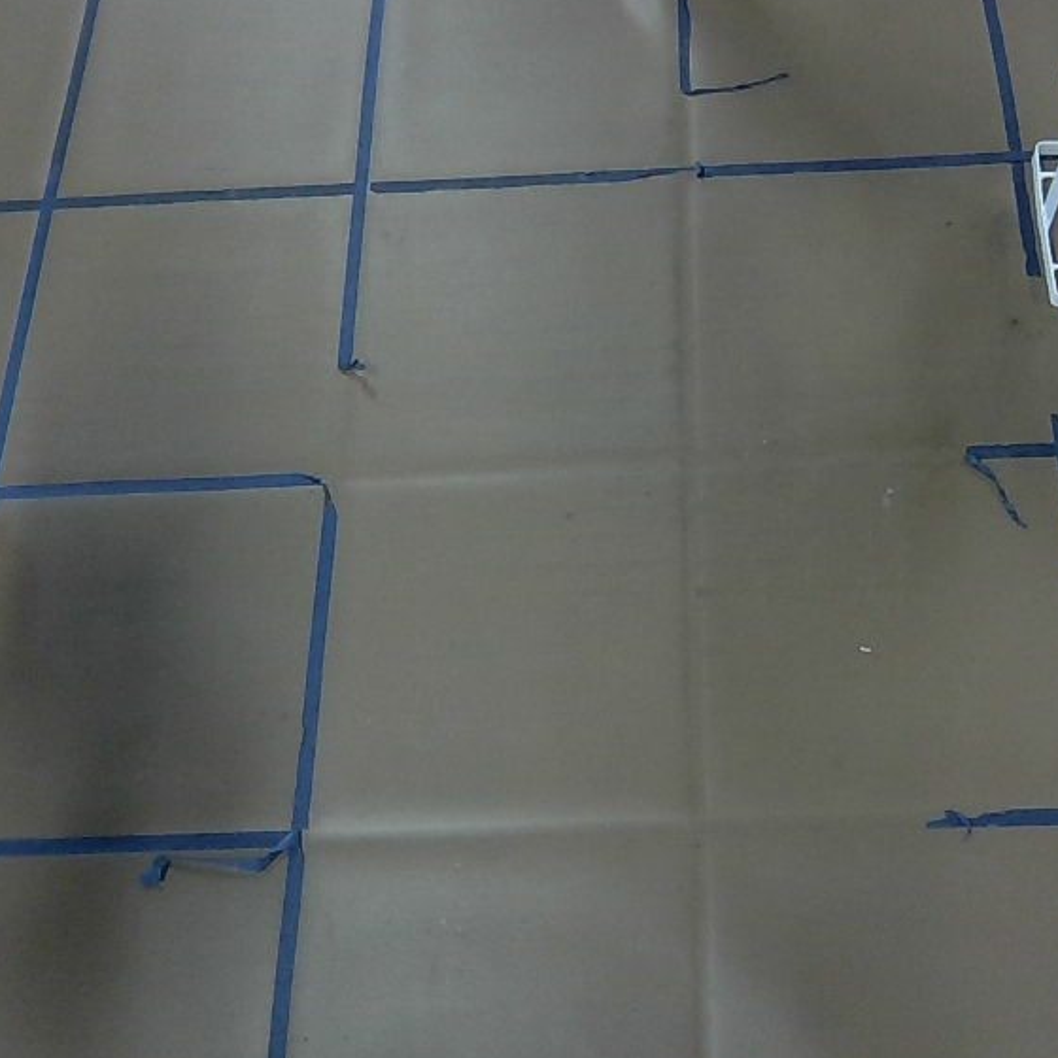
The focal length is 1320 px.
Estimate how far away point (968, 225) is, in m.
0.950
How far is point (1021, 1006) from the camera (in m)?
0.739
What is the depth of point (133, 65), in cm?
105.6
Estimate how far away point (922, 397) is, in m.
0.900
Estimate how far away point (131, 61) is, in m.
1.059
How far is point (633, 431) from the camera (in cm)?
89.8
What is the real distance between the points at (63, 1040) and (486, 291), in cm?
54.1
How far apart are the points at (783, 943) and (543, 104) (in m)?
0.634
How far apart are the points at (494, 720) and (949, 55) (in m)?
0.608
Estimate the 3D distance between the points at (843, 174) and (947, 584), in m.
0.326
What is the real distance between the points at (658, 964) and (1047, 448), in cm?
41.2
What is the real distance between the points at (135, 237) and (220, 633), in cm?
32.9
